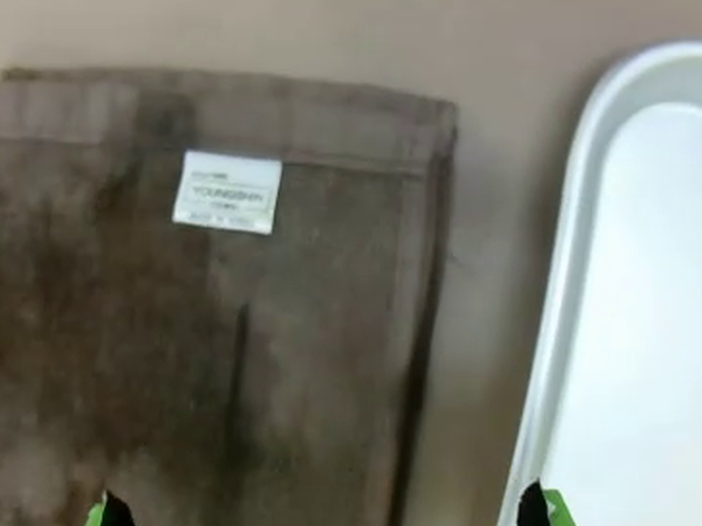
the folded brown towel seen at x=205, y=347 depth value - 0.218 metres
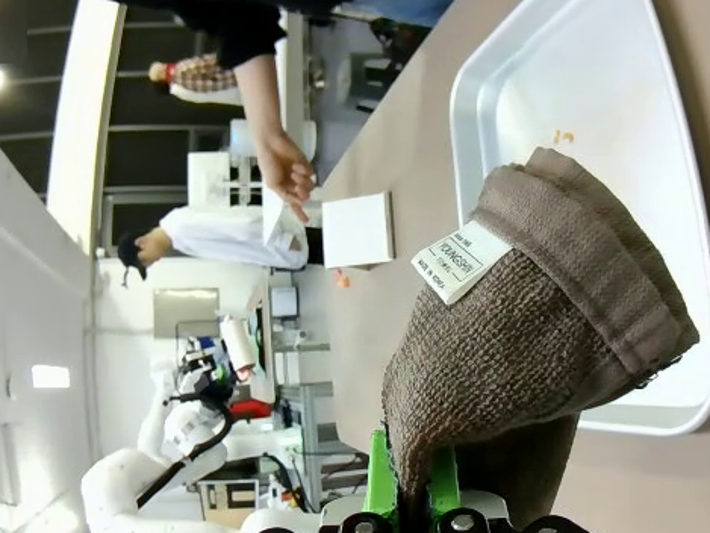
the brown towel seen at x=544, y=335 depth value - 0.119 metres
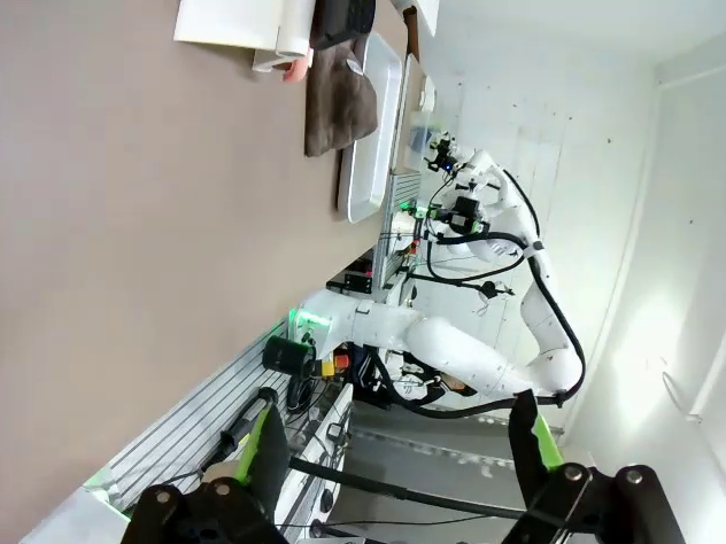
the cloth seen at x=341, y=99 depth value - 0.578 metres
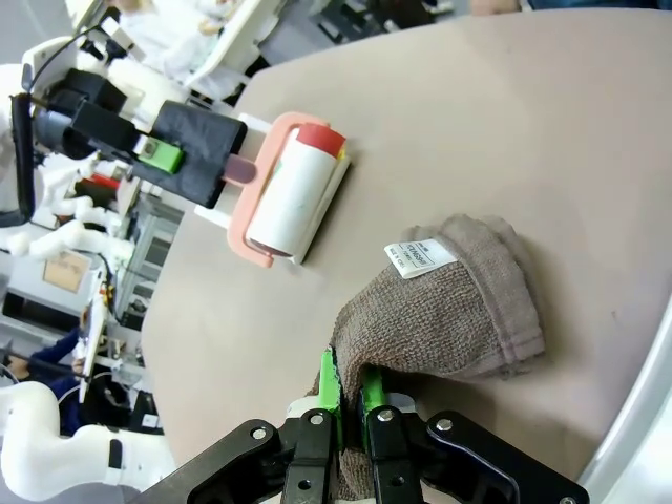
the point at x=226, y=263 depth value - 0.483 metres
